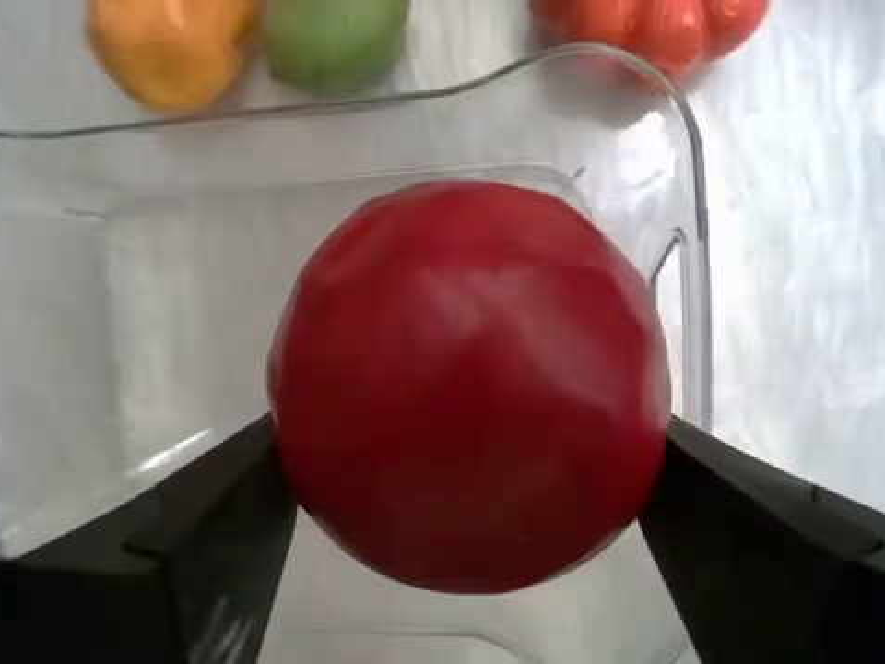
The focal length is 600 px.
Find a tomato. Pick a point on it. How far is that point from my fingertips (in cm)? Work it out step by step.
Where the fingertips would meet: at (465, 438), depth ≈ 10.9 cm
Tomato: at (471, 379), depth ≈ 7.8 cm
Ahead = object depth - fingertip depth = 7.8 - 10.9 = -3.1 cm
Right of the fingertips ≈ -0.2 cm
Down from the fingertips ≈ -1.3 cm
Distance = √(ahead² + right² + down²) = √((-3.1)² + (-0.2)² + (-1.3)²) = 3.4 cm
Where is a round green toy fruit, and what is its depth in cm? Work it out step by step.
Pixel: (332, 37)
Edges: (266, 47), (402, 47)
Apparent size = 402 - 266 = 136 px
Physical size ≈ 5.1 cm
Depth = focal length · physical size / apparent size = 600 · 5.1 / 136 = 22.5 cm
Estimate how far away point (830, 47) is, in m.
0.223
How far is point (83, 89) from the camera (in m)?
0.280
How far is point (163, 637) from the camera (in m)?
0.060
